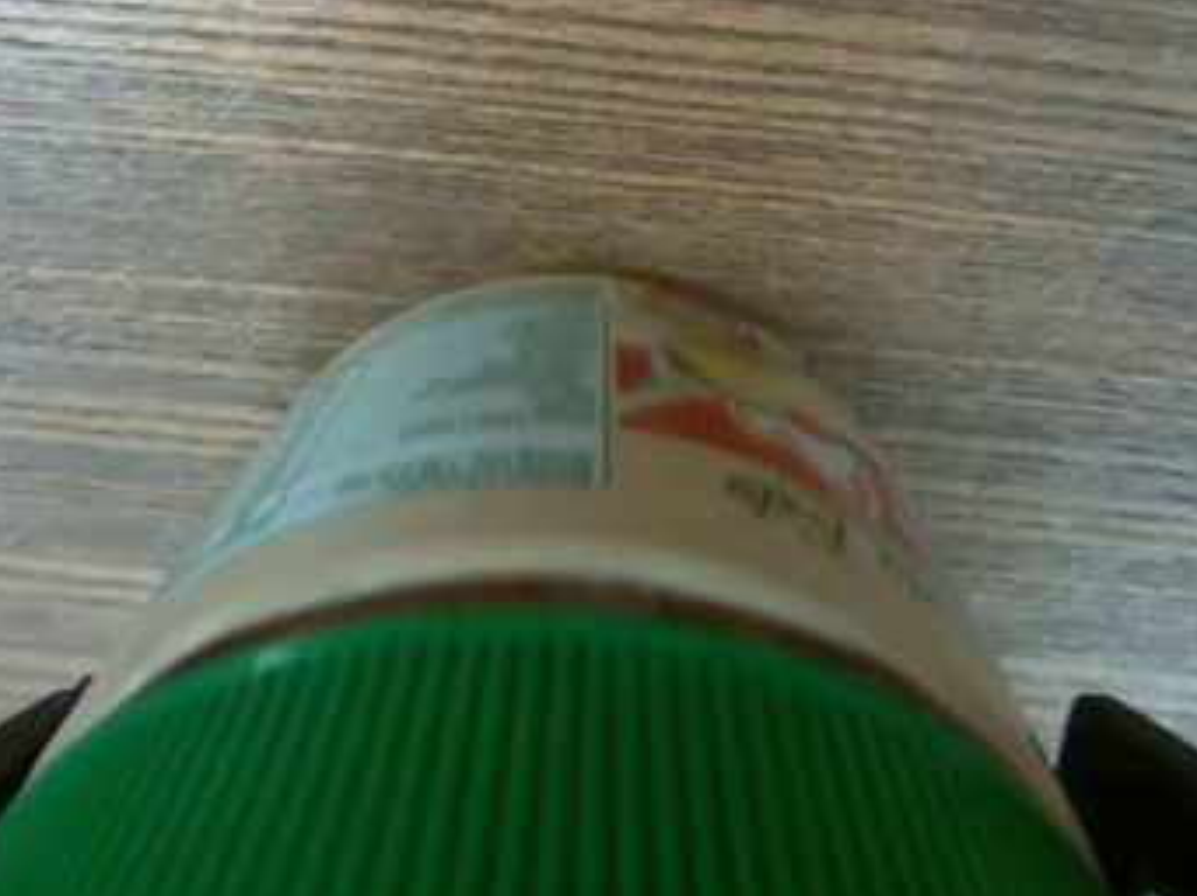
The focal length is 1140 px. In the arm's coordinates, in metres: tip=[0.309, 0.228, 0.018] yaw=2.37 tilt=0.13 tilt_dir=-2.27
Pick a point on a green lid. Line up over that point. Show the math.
Green lid: at (530, 785)
Spot straight below the gripper: (586, 575)
Offset right in the image ≈ -0.002 m
Offset up in the image ≈ 0.026 m (measured parallel to the ground, though from here the point appears below the landing spot)
Image right, in the arm's axes = (cos(yaw), sin(yaw)) = (cos(2.37), sin(2.37)) = (-0.717, 0.697)
Image up, in the arm's axes = (-sin(yaw), cos(yaw)) = (-0.697, -0.717)
Move = offset right × image right + offset up × image up = -0.002 × (-0.717, 0.697) + 0.026 × (-0.697, -0.717) = (-0.017, -0.020) m
Goal = tip + move = (0.309, 0.228) + (-0.017, -0.020) = (0.292, 0.208) m
Distance to move = √((-0.017)² + (-0.020)²) = 0.026 m
Lined up to begin with (within 0.02 m)? 0.026 ≥ 0.02, so no
